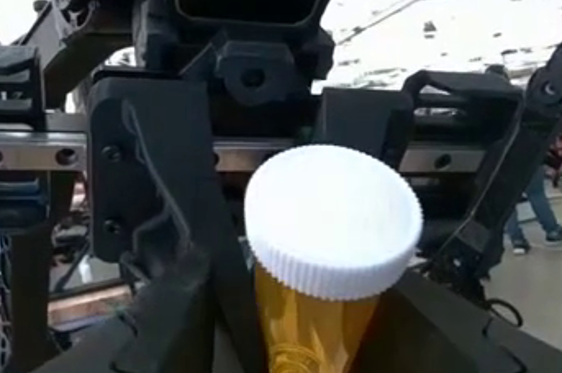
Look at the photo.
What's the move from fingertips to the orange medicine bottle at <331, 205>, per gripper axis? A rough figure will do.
Right 0 cm, up 3 cm, back 3 cm

